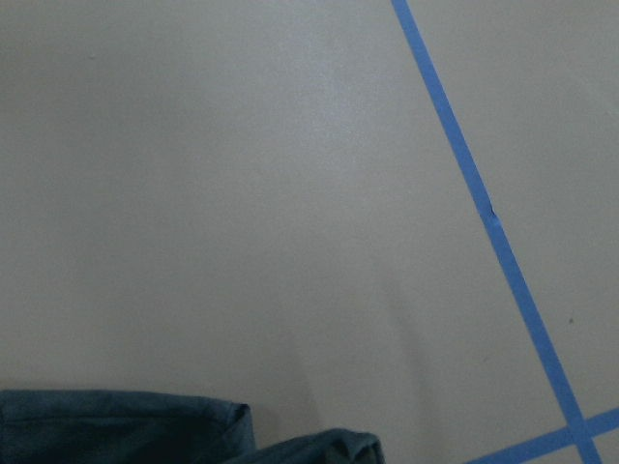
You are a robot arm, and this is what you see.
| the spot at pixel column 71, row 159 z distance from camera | 291 millimeters |
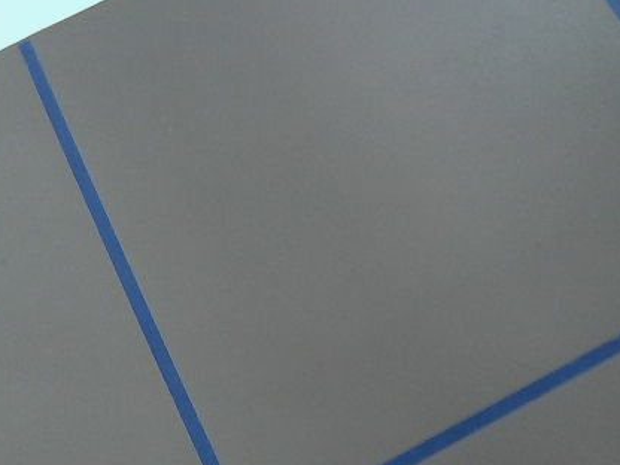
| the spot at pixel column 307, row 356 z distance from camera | 452 millimeters |
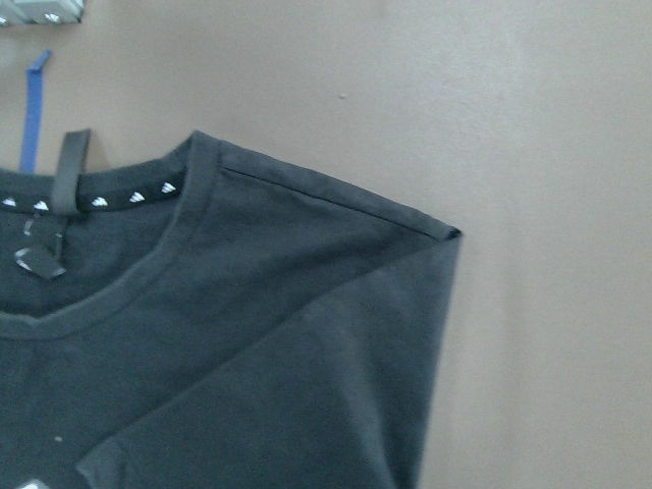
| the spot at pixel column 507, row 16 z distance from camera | 268 millimeters |
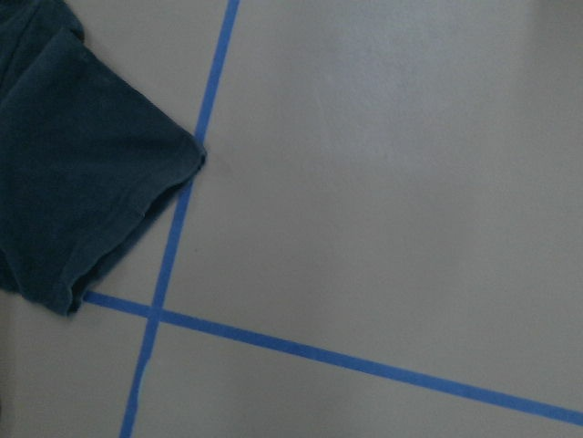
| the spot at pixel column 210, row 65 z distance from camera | 364 millimeters |
